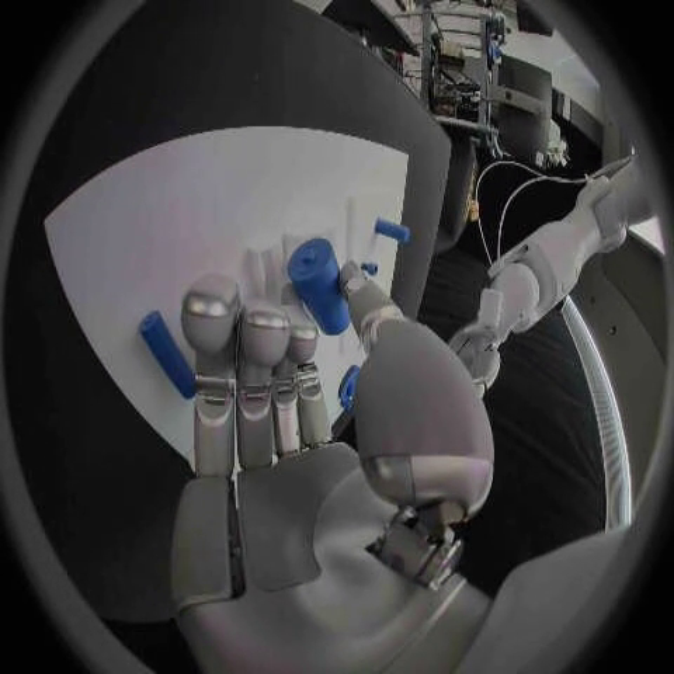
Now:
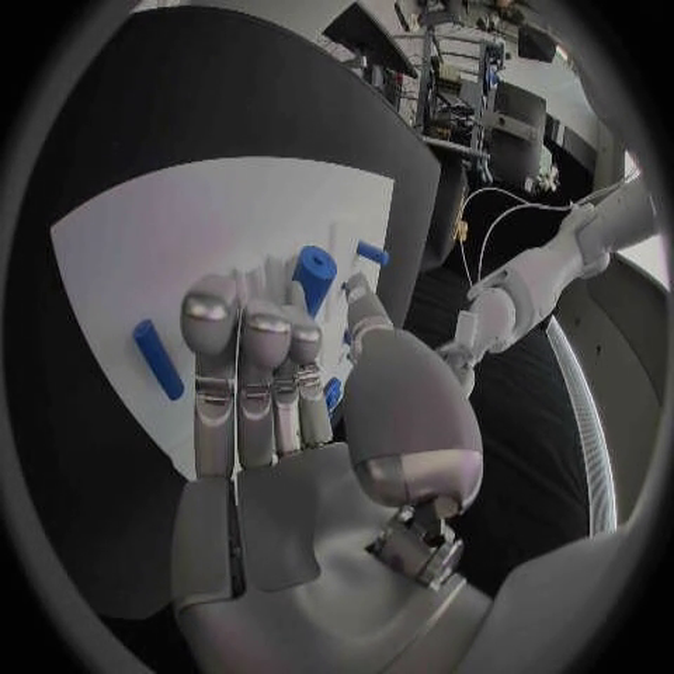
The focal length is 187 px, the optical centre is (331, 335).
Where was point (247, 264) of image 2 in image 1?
[261, 244]
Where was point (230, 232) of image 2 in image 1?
[240, 209]
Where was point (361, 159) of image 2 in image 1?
[373, 131]
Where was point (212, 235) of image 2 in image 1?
[219, 213]
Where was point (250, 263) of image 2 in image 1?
[264, 242]
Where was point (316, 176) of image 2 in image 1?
[329, 148]
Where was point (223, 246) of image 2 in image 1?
[232, 225]
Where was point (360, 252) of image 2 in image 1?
[379, 229]
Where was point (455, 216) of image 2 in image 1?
[466, 195]
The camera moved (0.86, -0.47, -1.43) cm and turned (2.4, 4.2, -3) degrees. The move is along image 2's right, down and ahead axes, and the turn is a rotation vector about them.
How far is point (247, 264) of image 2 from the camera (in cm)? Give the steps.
Match in image 1: (261, 244)
Lens distortion: too large to triangulate
Depth ≈ 13.3 cm
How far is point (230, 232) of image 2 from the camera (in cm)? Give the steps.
Match in image 1: (240, 209)
Lens distortion: too large to triangulate
Depth ≈ 11.3 cm
